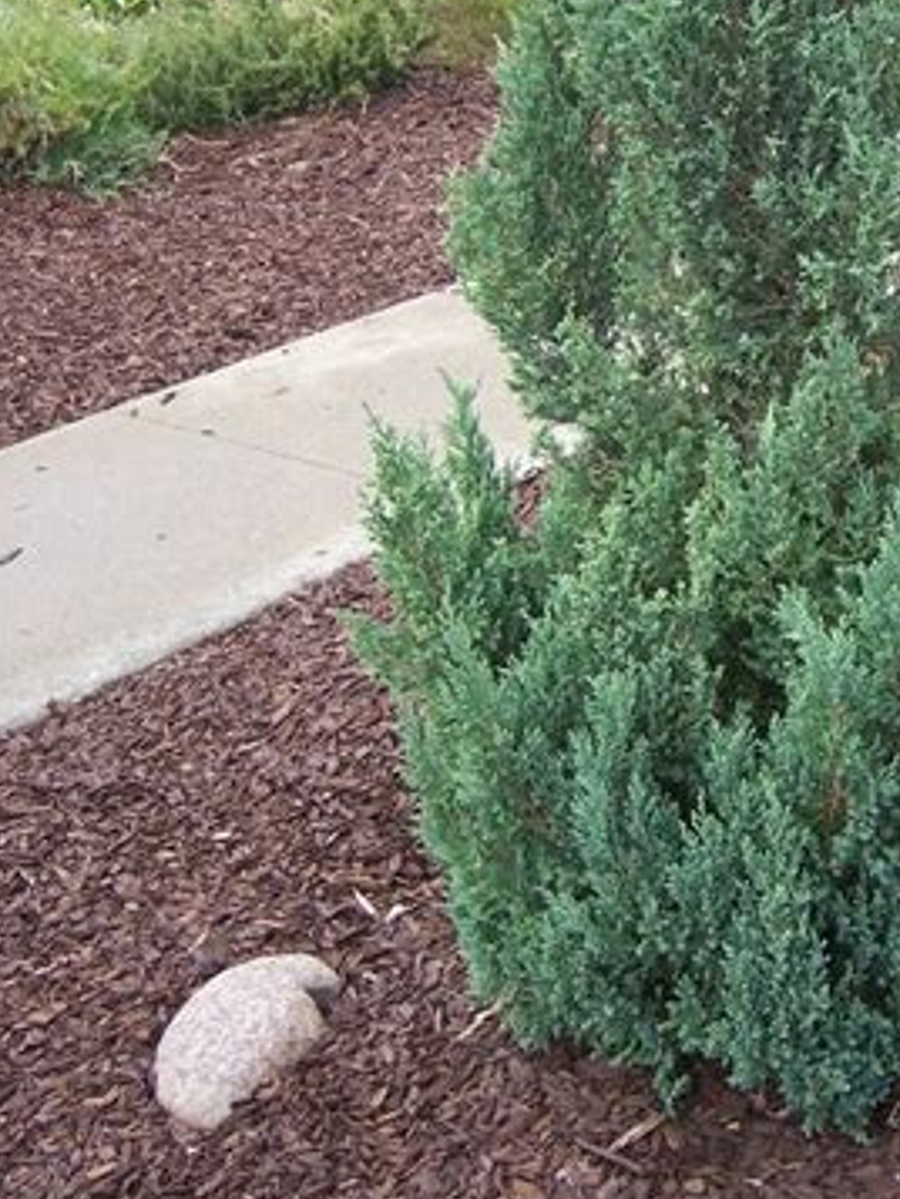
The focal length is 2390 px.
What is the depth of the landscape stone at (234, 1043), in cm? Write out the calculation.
Edges: (157, 1104), (330, 966)
Real size ≈ 28.6 cm
Apparent size = sqrt((330 - 157)^2 + (1104 - 966)^2) = 221 px
Distance = focal length * real size / apparent size = 2390 * 28.6 / 221 = 309.3 cm
